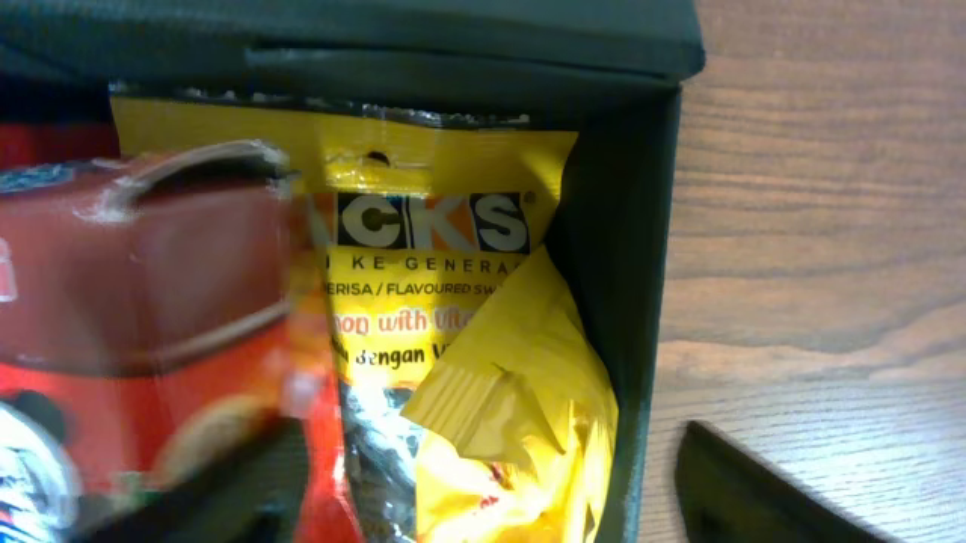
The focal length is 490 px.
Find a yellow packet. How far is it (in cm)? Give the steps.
Pixel: (510, 404)
Opposite edges: (414, 395), (613, 395)
Apparent size = 613 - 414 = 199 px
Physical size: about 4.5 cm
Depth = focal length * physical size / apparent size = 490 * 4.5 / 199 = 11.1 cm
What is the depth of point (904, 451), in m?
0.242
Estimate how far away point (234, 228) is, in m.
0.073
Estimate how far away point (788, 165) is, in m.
0.194
